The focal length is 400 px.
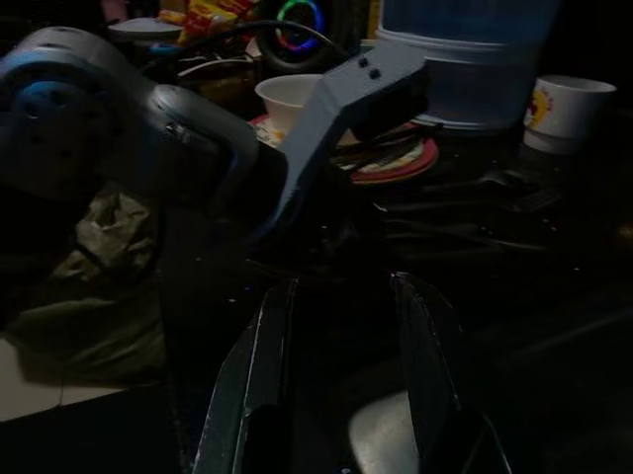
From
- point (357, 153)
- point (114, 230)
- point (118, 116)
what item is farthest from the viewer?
point (114, 230)

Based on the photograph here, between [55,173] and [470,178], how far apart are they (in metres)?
0.37

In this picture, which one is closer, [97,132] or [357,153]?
[97,132]

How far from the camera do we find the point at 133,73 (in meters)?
0.19

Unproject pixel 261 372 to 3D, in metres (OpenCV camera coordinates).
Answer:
(-0.009, 0.026, 0.071)

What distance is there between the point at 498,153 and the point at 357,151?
0.20 meters

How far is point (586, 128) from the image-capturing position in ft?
1.55

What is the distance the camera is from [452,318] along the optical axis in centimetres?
8.4

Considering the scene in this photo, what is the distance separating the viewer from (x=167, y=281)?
270 mm

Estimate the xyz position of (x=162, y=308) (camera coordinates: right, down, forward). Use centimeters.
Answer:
(-9.4, 5.0, 24.9)

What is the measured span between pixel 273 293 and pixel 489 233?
11.24 inches

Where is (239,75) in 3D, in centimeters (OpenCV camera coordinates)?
(-15.3, -31.8, 82.6)

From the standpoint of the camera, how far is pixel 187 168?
202 millimetres

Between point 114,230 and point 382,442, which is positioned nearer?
point 382,442

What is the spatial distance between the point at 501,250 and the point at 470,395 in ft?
0.91

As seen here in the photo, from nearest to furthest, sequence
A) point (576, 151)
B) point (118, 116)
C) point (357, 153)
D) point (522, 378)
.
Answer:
point (118, 116)
point (522, 378)
point (357, 153)
point (576, 151)

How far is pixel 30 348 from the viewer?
0.95 meters

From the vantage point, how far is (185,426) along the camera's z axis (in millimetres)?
183

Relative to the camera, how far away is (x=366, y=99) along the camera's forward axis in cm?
19.7

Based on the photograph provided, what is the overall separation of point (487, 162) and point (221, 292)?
0.35 meters

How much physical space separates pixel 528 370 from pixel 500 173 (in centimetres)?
23.3

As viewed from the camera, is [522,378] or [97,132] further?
[522,378]

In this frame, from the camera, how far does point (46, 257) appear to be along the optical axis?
212mm
